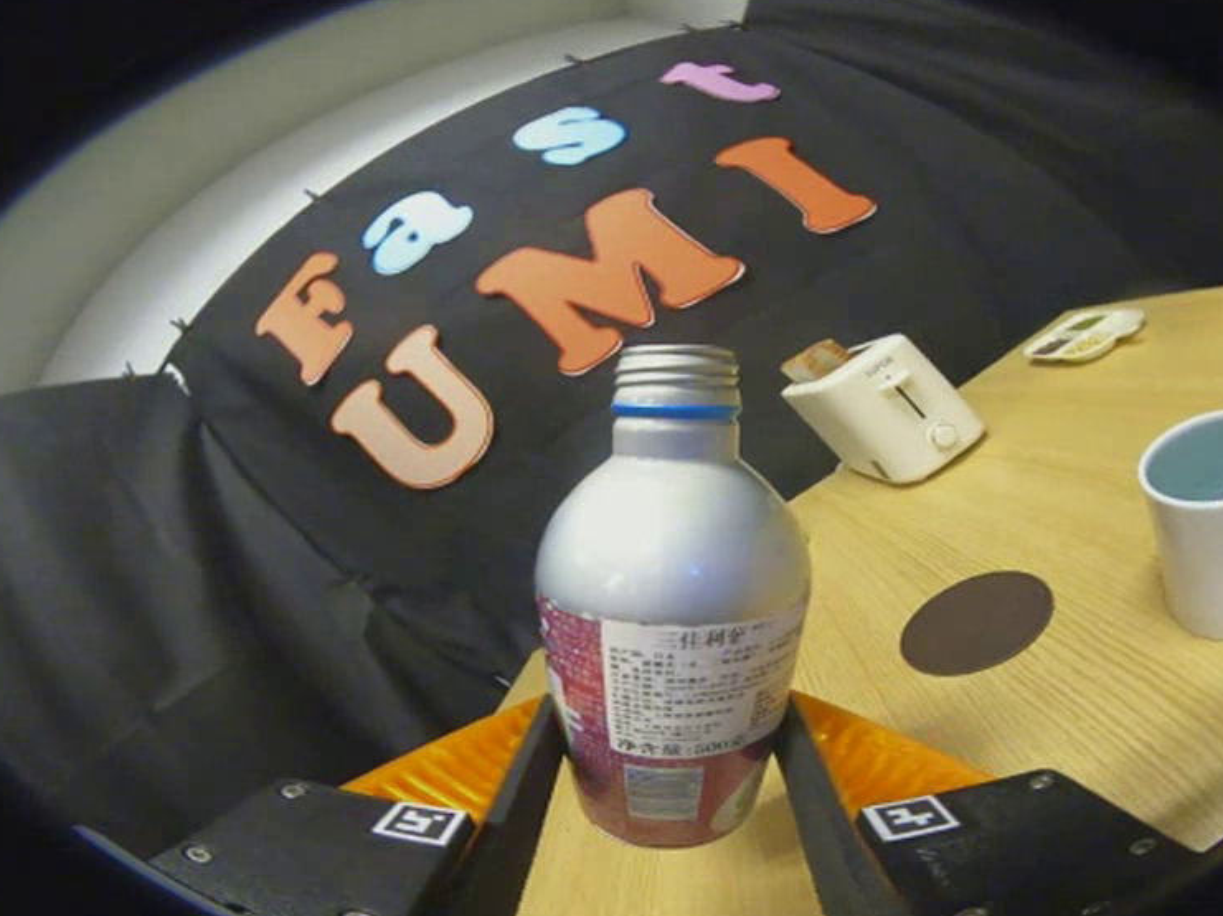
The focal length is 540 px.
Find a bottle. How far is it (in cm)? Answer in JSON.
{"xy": [670, 563], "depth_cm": 9.7}
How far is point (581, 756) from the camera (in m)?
0.12
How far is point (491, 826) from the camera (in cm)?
7.8
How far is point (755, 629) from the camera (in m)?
0.10
